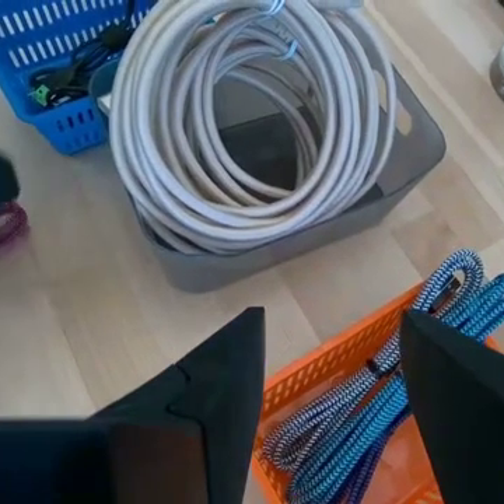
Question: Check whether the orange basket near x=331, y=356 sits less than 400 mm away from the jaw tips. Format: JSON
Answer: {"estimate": true}

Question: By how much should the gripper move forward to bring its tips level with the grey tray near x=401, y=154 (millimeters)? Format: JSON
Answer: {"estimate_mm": 260}

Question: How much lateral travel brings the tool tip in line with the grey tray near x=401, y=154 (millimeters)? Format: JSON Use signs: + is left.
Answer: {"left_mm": -71}

